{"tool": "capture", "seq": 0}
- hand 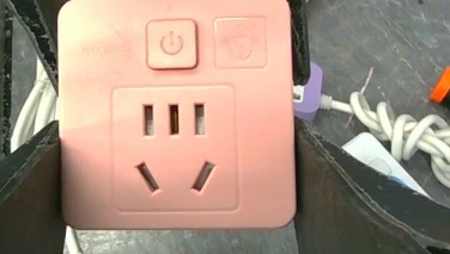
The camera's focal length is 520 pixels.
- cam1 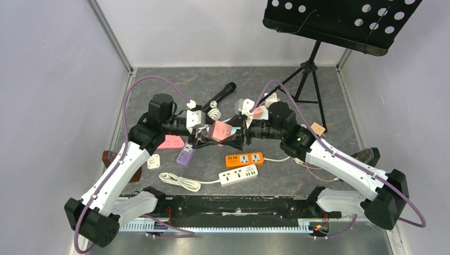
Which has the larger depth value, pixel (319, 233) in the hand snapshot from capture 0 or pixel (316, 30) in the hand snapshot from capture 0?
Between pixel (319, 233) in the hand snapshot from capture 0 and pixel (316, 30) in the hand snapshot from capture 0, the object deeper in the scene is pixel (316, 30) in the hand snapshot from capture 0.
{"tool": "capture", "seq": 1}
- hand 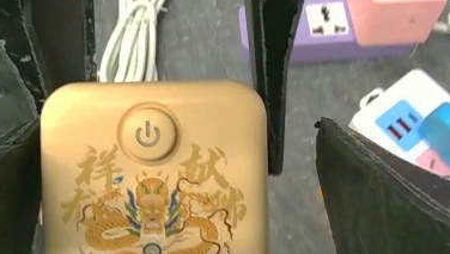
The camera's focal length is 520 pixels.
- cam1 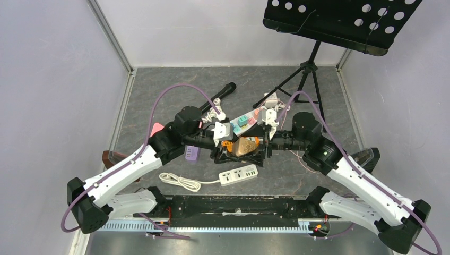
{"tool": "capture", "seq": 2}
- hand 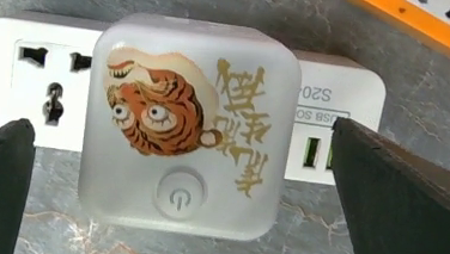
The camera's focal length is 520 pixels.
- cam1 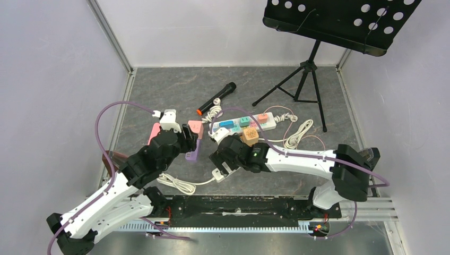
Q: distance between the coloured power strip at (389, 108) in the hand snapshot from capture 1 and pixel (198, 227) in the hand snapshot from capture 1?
The real-world distance between the coloured power strip at (389, 108) in the hand snapshot from capture 1 and pixel (198, 227) in the hand snapshot from capture 1 is approximately 333 millimetres.
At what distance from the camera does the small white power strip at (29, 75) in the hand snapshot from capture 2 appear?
Measured from the camera, the small white power strip at (29, 75) in the hand snapshot from capture 2 is 191 millimetres away.
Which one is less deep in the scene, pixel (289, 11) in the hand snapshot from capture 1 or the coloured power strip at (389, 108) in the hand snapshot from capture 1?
Looking at pixel (289, 11) in the hand snapshot from capture 1 and the coloured power strip at (389, 108) in the hand snapshot from capture 1, the camera sits closer to pixel (289, 11) in the hand snapshot from capture 1.
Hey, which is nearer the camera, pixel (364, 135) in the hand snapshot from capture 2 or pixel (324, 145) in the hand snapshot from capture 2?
Between pixel (324, 145) in the hand snapshot from capture 2 and pixel (364, 135) in the hand snapshot from capture 2, the nearer to the camera turns out to be pixel (364, 135) in the hand snapshot from capture 2.
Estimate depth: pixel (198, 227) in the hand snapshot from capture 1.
The photo places pixel (198, 227) in the hand snapshot from capture 1 at a depth of 127 millimetres.
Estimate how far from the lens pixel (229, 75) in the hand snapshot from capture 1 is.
The depth of pixel (229, 75) in the hand snapshot from capture 1 is 476 millimetres.
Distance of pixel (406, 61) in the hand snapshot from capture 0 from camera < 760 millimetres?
Yes.
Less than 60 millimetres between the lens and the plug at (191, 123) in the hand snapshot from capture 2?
No.
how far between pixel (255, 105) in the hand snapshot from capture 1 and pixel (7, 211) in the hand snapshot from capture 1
The real-world distance between pixel (255, 105) in the hand snapshot from capture 1 and pixel (7, 211) in the hand snapshot from capture 1 is approximately 62 millimetres.
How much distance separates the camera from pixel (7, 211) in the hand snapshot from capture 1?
Relative to the camera, pixel (7, 211) in the hand snapshot from capture 1 sits at a depth of 114 millimetres.
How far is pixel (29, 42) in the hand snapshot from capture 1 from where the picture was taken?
In camera coordinates, pixel (29, 42) in the hand snapshot from capture 1 has a depth of 137 millimetres.
